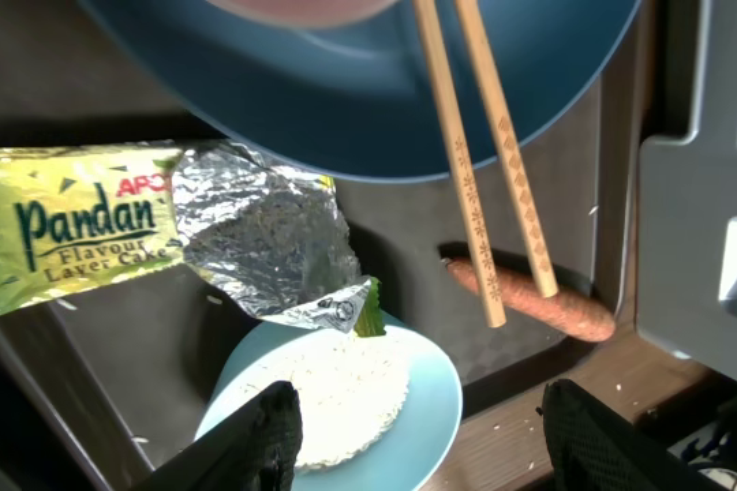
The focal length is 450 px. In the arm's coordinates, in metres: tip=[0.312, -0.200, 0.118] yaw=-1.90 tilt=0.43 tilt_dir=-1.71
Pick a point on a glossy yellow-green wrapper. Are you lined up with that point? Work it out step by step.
Glossy yellow-green wrapper: at (77, 212)
Going straight down, the gripper lands at: (310, 236)
Offset right in the picture ≈ -0.081 m
Offset up in the picture ≈ 0.018 m
Picture right, in the arm's axes = (cos(yaw), sin(yaw)) = (cos(-1.90), sin(-1.90)) = (-0.323, -0.946)
Picture up, in the arm's axes = (-sin(yaw), cos(yaw)) = (0.946, -0.323)
Move = offset right × picture right + offset up × picture up = -0.081 × (-0.323, -0.946) + 0.018 × (0.946, -0.323) = (0.043, 0.071) m
New position = tip + move = (0.312, -0.200) + (0.043, 0.071) = (0.355, -0.129) m
Distance to move = √(0.043² + 0.071²) = 0.083 m
Lined up (within 0.02 m)? 0.083 ≥ 0.02, so no
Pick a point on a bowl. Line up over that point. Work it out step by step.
Bowl: at (315, 94)
Going straight down, the gripper lands at: (310, 236)
Offset right in the picture ≈ 0.007 m
Offset up in the picture ≈ 0.057 m
Picture right, in the arm's axes = (cos(yaw), sin(yaw)) = (cos(-1.90), sin(-1.90)) = (-0.323, -0.946)
Picture up, in the arm's axes = (-sin(yaw), cos(yaw)) = (0.946, -0.323)
Move = offset right × picture right + offset up × picture up = 0.007 × (-0.323, -0.946) + 0.057 × (0.946, -0.323) = (0.052, -0.025) m
New position = tip + move = (0.312, -0.200) + (0.052, -0.025) = (0.364, -0.225) m
Distance to move = √(0.052² + (-0.025)²) = 0.058 m
Lined up to begin with (within 0.02 m)? 0.058 ≥ 0.02, so no
